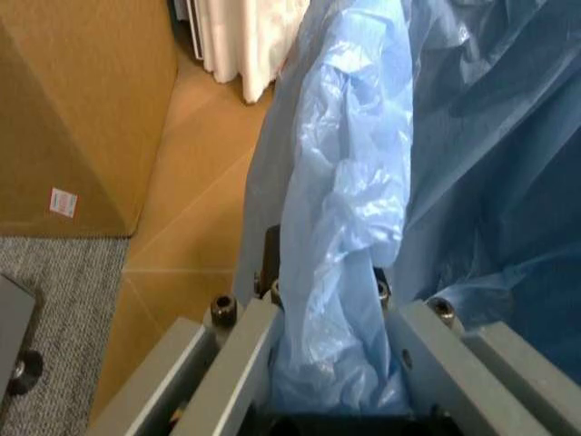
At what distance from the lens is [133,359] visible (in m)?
0.407

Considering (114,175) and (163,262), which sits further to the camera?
(163,262)

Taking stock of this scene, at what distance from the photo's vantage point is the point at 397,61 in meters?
0.103

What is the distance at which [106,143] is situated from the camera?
0.383m

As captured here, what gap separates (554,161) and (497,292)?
0.268 feet

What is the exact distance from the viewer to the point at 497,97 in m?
0.170

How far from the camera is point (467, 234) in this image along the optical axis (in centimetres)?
22.8

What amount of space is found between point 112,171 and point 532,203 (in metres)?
0.453

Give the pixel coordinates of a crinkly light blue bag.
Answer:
(344, 201)

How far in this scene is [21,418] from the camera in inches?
14.41

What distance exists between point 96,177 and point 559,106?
0.445 m

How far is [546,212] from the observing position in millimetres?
184

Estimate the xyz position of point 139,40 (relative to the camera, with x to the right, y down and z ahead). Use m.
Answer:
(-0.228, -0.206, 0.448)

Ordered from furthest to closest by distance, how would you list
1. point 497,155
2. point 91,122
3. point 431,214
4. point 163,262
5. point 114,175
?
point 163,262, point 114,175, point 91,122, point 431,214, point 497,155

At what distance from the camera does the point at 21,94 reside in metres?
0.285

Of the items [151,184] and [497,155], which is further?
[151,184]

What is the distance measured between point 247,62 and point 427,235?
0.433 metres

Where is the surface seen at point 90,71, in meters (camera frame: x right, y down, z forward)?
(-0.231, -0.130, 0.342)
